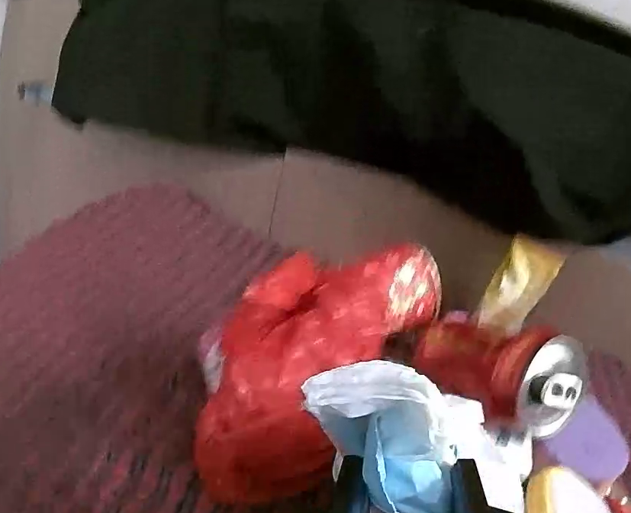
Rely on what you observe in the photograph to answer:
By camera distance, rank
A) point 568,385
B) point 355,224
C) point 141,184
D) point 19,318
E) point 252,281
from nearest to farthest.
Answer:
point 568,385 < point 19,318 < point 252,281 < point 355,224 < point 141,184

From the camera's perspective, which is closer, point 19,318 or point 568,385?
point 568,385

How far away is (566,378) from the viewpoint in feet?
0.71

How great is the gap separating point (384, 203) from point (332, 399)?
32.1 cm

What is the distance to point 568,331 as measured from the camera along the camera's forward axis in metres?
0.39

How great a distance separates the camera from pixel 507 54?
313 millimetres

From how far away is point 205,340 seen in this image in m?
0.28

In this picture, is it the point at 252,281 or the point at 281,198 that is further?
the point at 281,198

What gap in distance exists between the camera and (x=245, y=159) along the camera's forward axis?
1.489 ft

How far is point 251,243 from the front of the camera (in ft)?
1.48

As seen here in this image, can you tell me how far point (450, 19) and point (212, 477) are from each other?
1.149 ft

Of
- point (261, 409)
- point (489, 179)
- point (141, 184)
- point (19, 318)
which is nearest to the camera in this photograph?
point (261, 409)

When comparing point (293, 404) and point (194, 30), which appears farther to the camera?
point (194, 30)

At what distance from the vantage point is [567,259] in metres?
0.37

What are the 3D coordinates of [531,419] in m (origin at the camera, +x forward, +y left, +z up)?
(0.208, -0.108, -0.080)

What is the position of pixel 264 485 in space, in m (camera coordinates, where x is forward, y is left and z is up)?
(0.181, 0.025, -0.094)

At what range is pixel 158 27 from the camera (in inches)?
16.01

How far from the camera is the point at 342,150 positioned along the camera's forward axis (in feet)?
1.35

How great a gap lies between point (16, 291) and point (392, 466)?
336 mm

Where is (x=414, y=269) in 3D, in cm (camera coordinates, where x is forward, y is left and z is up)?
(31.1, -6.6, -0.8)

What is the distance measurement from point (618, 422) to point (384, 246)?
0.26 meters

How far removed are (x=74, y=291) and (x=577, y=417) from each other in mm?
368

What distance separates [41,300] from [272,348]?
0.22 m
